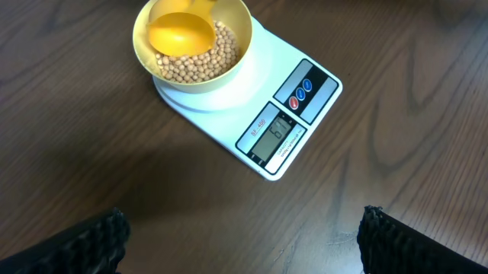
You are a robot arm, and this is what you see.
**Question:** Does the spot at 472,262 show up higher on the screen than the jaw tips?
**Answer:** no

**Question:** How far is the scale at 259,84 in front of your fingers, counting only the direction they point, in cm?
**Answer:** 21.4

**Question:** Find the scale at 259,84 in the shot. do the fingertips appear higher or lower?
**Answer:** lower

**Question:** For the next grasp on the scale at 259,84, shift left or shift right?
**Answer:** right

